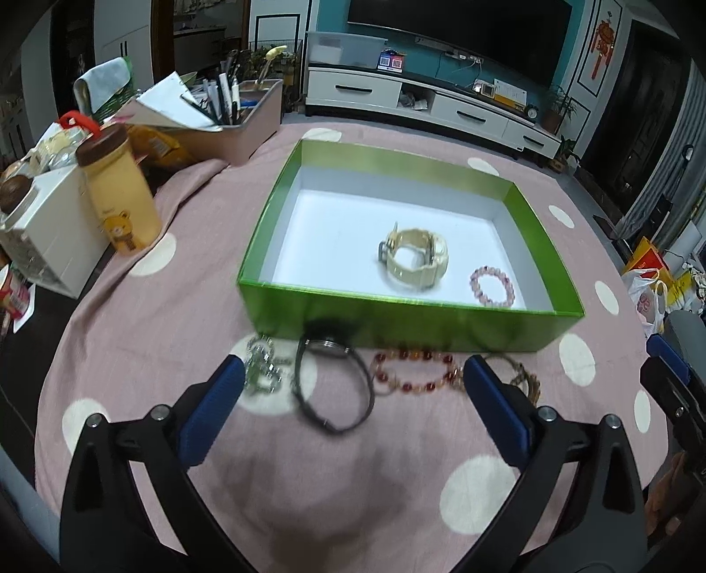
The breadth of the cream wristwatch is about 6.7cm.
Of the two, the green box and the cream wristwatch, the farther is the cream wristwatch.
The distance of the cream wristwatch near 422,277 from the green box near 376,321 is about 8.5cm.
